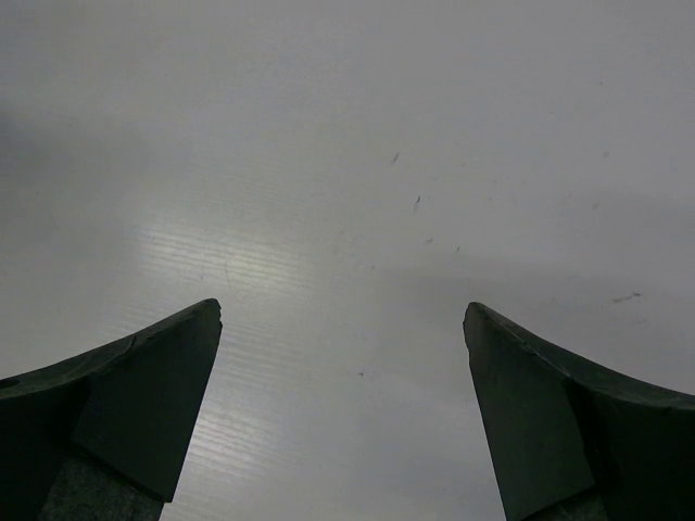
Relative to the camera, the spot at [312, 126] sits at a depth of 31.3 cm.
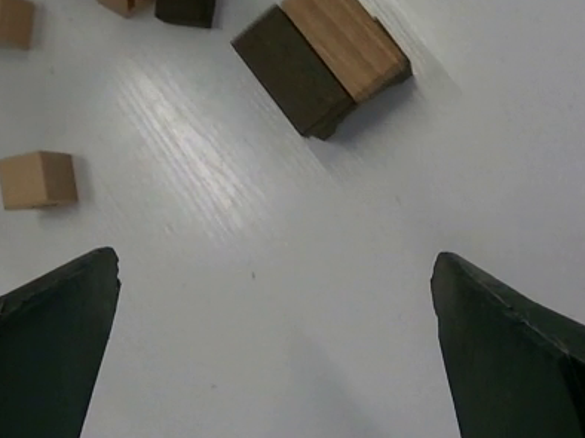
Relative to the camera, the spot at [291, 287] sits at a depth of 32.2 cm.
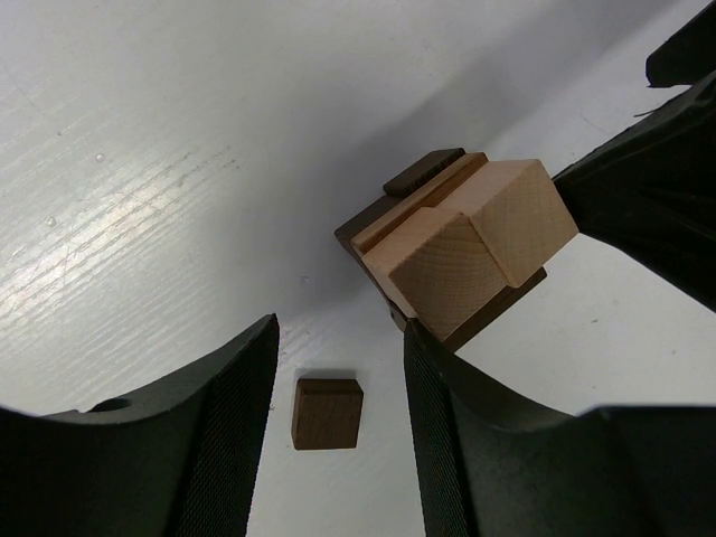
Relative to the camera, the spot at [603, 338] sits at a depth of 25.0 cm.
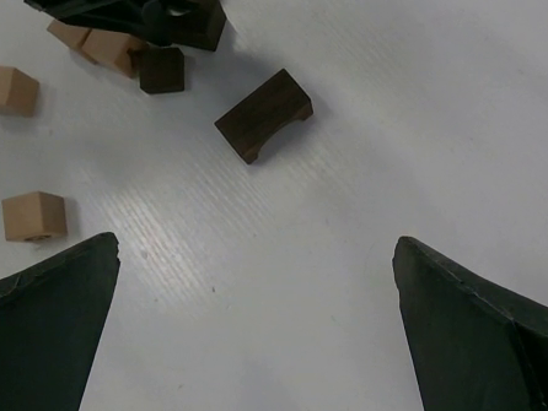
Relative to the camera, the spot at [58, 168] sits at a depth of 36.3 cm.
